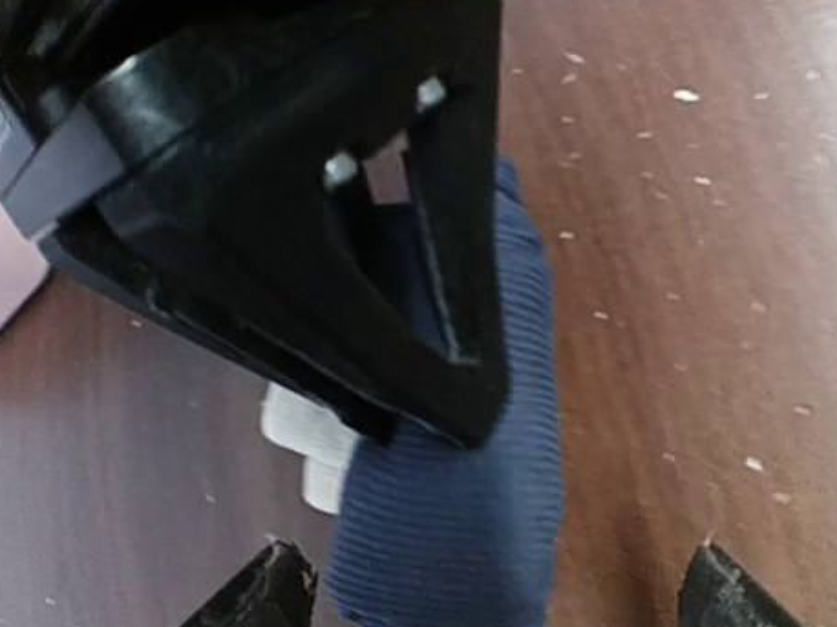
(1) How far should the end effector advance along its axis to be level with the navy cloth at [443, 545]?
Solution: 1.3 centimeters
